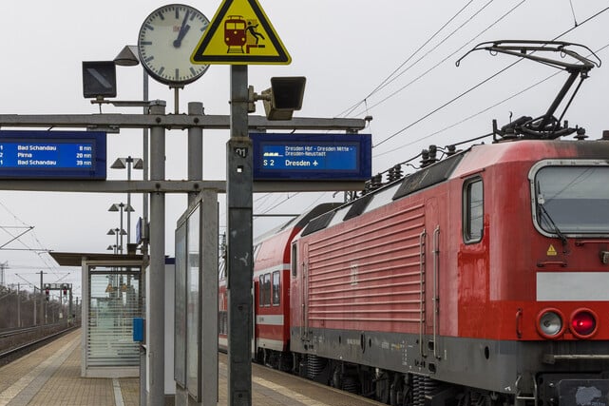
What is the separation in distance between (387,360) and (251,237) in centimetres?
779

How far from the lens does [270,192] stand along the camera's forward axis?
12.7 meters

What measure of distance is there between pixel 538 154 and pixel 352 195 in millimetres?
9957

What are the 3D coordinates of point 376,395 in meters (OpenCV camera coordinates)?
(1.06, 2.83, 17.98)

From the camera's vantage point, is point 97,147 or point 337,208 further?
point 337,208

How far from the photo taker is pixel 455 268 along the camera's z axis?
477 inches

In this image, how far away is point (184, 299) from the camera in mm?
10477

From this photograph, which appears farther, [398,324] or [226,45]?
[398,324]

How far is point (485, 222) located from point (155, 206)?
12.3 feet

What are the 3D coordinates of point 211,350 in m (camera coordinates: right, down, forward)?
(-0.69, 1.09, 9.07)

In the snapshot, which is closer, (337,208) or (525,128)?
(525,128)

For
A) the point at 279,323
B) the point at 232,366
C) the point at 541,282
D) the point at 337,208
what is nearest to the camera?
the point at 232,366

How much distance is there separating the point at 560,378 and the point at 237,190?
13.1ft

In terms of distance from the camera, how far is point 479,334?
11.3 metres

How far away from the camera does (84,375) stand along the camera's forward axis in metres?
24.8

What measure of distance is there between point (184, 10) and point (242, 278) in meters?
5.70

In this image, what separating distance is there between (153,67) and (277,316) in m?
12.7

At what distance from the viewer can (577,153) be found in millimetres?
11025

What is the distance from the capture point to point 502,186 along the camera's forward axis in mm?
10925

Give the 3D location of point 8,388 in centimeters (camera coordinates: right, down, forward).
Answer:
(-533, 333, 2218)

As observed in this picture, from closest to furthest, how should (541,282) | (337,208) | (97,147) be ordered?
(541,282) < (97,147) < (337,208)

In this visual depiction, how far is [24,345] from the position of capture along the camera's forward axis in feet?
163

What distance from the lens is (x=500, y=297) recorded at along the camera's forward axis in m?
10.8
